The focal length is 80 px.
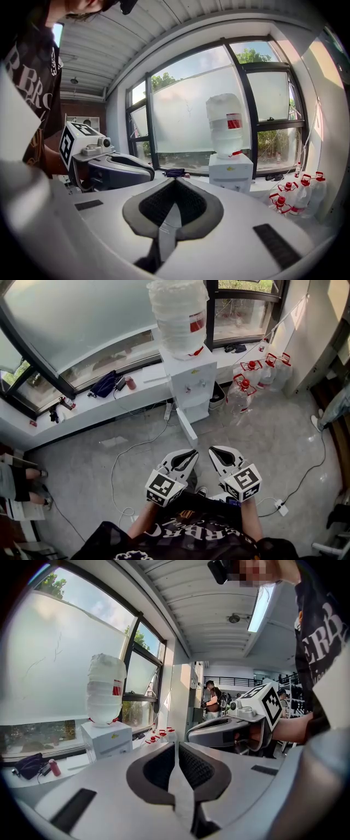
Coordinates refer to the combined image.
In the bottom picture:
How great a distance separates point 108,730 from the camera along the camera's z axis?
42.5cm

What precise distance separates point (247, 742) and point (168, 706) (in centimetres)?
164.7

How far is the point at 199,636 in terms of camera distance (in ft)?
6.08

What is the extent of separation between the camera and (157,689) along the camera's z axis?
181.4 cm

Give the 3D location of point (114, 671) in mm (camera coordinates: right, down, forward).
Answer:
(-395, -197, 447)

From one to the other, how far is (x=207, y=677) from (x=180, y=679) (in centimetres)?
600.3

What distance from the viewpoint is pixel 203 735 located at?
0.12 metres

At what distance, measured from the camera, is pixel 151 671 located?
1.71m

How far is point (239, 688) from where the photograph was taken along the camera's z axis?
572.0 centimetres

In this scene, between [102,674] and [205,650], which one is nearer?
[102,674]

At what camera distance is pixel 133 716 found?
60.67 inches

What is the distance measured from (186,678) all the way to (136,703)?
3.682 feet

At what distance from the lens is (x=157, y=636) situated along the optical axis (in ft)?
5.18

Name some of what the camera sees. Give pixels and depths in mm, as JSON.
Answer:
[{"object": "dispenser", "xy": [107, 739], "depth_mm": 382}]

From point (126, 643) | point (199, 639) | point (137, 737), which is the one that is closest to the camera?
point (126, 643)

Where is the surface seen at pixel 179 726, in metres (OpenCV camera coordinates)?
(0.081, 0.504, 1.628)

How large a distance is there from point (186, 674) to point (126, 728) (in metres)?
1.42

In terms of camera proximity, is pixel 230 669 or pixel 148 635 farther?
pixel 230 669
